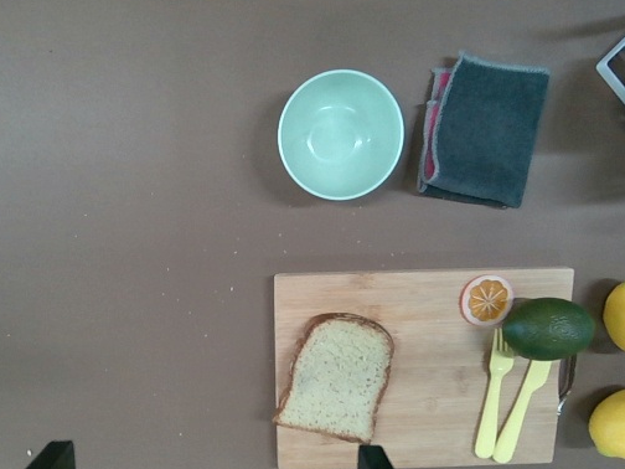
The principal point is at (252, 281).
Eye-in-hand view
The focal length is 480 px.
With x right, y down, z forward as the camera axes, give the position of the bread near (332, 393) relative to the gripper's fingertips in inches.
(4.0, 2.6, 14.6)
